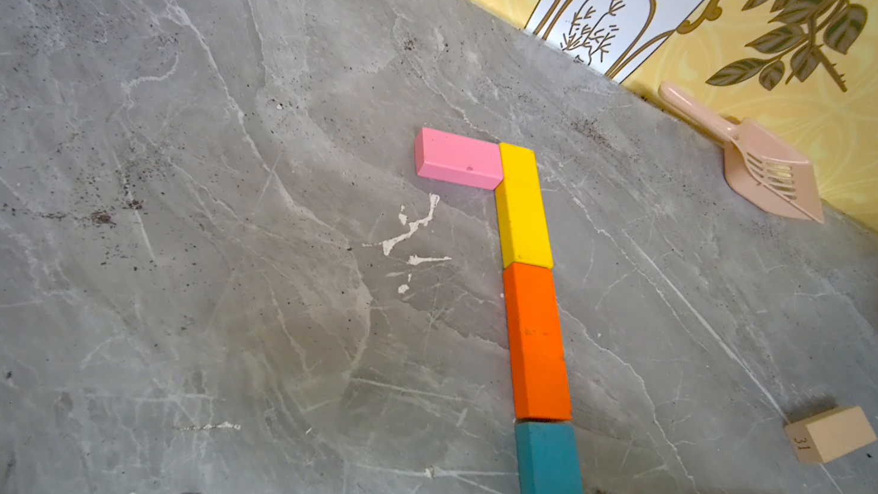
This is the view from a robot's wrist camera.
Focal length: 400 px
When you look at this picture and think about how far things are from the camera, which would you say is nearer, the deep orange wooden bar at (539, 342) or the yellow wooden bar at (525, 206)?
the deep orange wooden bar
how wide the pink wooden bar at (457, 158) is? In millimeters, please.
32 millimeters
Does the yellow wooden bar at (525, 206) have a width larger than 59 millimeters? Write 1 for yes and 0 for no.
0
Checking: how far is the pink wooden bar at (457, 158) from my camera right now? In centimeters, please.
27.1 centimeters
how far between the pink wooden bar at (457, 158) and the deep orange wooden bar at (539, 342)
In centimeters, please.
12.5 centimeters
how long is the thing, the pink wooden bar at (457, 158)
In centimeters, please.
6.4 centimeters
